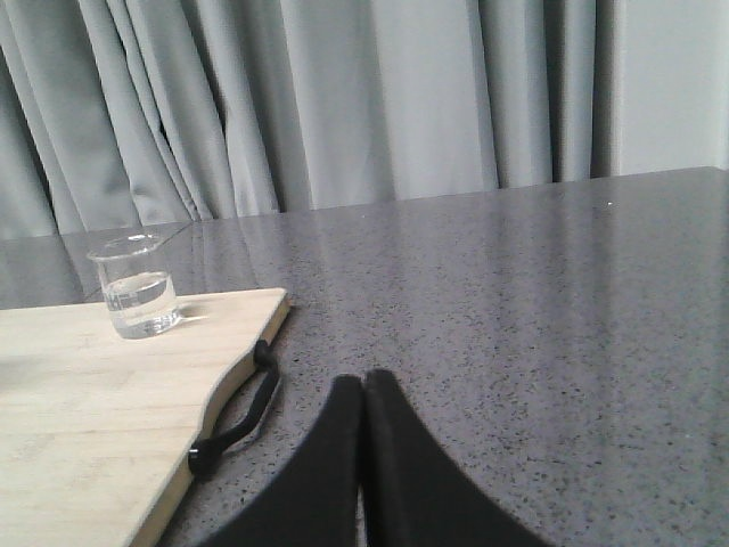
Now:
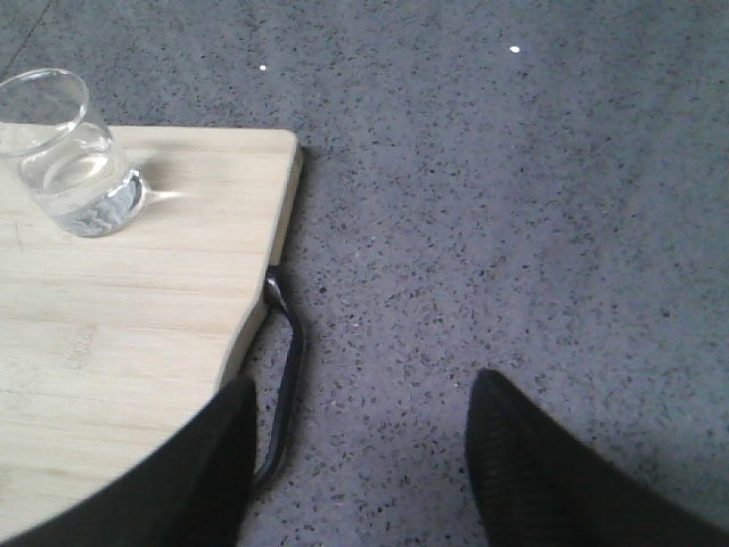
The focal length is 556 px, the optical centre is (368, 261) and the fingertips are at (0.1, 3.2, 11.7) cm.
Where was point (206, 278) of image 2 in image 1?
[214, 346]
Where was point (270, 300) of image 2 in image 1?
[258, 360]
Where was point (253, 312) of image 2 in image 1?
[245, 359]
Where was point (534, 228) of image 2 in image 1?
[444, 322]
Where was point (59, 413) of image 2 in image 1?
[99, 407]
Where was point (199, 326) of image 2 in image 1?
[205, 364]
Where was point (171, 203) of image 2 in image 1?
[196, 321]
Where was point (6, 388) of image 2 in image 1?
[62, 401]
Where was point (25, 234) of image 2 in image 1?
[92, 342]
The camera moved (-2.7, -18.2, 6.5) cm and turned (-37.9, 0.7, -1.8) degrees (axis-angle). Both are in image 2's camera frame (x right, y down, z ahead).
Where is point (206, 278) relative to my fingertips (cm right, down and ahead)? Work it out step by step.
Same point in image 1: (214, 346)
Lens distortion: small
Corrected for the turn = (214, 346) rotated by (37.9, -0.7, 1.8) degrees = (188, -56)
Disparity in y = -56 − 278 = -334 px
Pixels from centre = -56 − 261 = -317 px
Depth = (focal length × move down − pixels from centre × move ahead) / disparity = (556 × (-18.2) − (-317) × 6.5) / (-334) = (-10119.2 − (-2060.5)) / (-334) = -8058.7 / (-334) = 24.1 cm
Right of the camera = (x − centre x) × depth / focal length = (206 − 368) × 24.1 / 556 = -7.0 cm
Down from the camera = (y − centre y) × depth / focal length = (278 − 261) × 24.1 / 556 = 0.7 cm
From the fingertips = (right, down, depth) − fingertips = (-7.0, 0.7, 24.1) − (0.1, 3.2, 11.7) = (-7.1, -2.5, 12.4) cm
Would closing now pinch that exact spot? no
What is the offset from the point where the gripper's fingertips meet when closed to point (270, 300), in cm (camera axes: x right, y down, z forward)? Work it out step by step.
Same point in image 1: (258, 360)
Lens distortion: small
Corrected for the turn = (258, 360) rotated by (37.9, -0.7, 1.8) degrees = (241, -37)
Disparity in y = -37 − 300 = -337 px
Pixels from centre = -37 − 261 = -298 px
Depth = (focal length × move down − pixels from centre × move ahead) / disparity = (556 × (-18.2) − (-298) × 6.5) / (-337) = (-10119.2 − (-1937)) / (-337) = -8182.2 / (-337) = 24.3 cm
Right of the camera = (x − centre x) × depth / focal length = (270 − 368) × 24.3 / 556 = -4.3 cm
Down from the camera = (y − centre y) × depth / focal length = (300 − 261) × 24.3 / 556 = 1.7 cm
From the fingertips = (right, down, depth) − fingertips = (-4.3, 1.7, 24.3) − (0.1, 3.2, 11.7) = (-4.4, -1.5, 12.6) cm
Would closing now pinch that exact spot? no
